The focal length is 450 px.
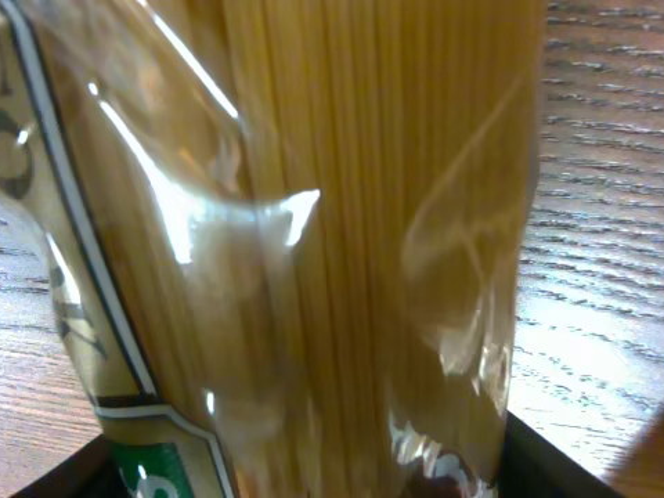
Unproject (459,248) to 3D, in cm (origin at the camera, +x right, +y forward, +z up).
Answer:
(1.9, 6.7, 0.0)

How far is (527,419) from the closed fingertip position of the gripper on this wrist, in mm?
44

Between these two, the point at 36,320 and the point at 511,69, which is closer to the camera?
the point at 511,69

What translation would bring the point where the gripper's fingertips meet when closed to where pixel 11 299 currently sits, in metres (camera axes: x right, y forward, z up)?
(-0.071, 0.005, 0.023)

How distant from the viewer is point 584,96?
68mm

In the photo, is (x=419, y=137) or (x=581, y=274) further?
(x=581, y=274)

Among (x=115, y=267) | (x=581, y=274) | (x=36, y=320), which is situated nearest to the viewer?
(x=115, y=267)

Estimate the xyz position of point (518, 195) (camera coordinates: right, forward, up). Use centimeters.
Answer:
(3.1, 7.5, 0.9)

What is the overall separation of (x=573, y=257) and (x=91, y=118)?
79mm

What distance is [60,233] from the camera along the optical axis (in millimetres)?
60

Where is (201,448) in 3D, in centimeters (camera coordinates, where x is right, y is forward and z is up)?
(-2.0, 6.6, -3.0)

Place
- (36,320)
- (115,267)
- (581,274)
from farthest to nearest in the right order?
(36,320) → (581,274) → (115,267)

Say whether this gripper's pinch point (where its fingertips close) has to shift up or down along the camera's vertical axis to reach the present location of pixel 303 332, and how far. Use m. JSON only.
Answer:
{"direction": "up", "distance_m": 0.023}

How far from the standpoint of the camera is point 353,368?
66mm

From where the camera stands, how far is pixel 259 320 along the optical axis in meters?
0.06

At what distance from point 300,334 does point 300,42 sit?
39mm

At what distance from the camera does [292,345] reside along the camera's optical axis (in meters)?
0.06

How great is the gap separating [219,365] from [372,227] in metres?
0.03

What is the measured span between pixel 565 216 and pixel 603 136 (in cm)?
1.4

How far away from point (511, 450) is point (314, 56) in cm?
6.5

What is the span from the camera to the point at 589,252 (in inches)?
3.11

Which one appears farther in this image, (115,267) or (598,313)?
(598,313)

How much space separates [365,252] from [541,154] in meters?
0.04

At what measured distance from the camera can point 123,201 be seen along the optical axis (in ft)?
0.19

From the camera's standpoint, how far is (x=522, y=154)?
0.07 meters

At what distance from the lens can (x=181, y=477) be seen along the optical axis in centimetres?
6.7

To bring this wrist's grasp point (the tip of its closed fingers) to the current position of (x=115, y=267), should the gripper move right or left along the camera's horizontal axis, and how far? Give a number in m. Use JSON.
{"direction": "left", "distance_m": 0.027}
